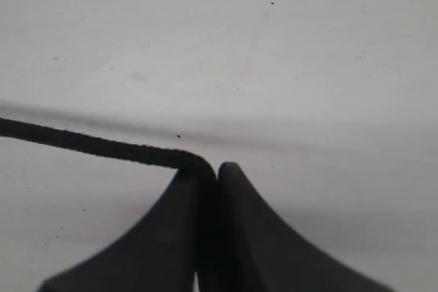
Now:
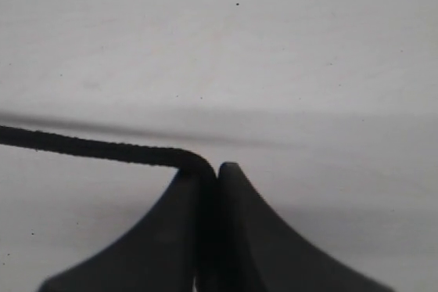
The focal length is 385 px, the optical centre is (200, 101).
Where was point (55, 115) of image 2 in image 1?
[105, 104]
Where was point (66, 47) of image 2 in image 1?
[114, 43]
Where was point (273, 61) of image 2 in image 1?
[303, 54]
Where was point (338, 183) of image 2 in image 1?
[365, 167]
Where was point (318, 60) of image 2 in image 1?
[346, 53]
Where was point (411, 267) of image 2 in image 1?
[436, 247]
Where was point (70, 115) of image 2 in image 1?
[117, 104]
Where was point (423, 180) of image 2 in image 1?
out of view
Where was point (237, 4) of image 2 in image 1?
[269, 2]
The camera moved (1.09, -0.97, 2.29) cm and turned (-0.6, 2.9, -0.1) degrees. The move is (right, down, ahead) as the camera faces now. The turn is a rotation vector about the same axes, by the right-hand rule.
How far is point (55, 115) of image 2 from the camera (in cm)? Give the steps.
Match in image 1: (105, 104)
Lens distortion: small
Corrected for the turn = (105, 104) rotated by (0.6, -2.9, 0.1) degrees = (84, 100)
Parallax in x = 84 − 55 = 29 px
Pixels from centre = 84 − 200 = -116 px
Depth = (focal length × move right − pixels from centre × move ahead) ÷ parallax = (385 × 1.09 − (-116) × 2.29) ÷ 29 = (419.65 − (-265.64)) ÷ 29 = 685.29 ÷ 29 = 23.6 cm
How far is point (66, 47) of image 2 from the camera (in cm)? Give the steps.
Match in image 1: (114, 43)
Lens distortion: small
Corrected for the turn = (114, 43) rotated by (0.6, -2.9, 0.1) degrees = (93, 38)
Parallax in x = 93 − 66 = 27 px
Pixels from centre = 93 − 200 = -107 px
Depth = (focal length × move right − pixels from centre × move ahead) ÷ parallax = (385 × 1.09 − (-107) × 2.29) ÷ 27 = (419.65 − (-245.03)) ÷ 27 = 664.68 ÷ 27 = 24.6 cm
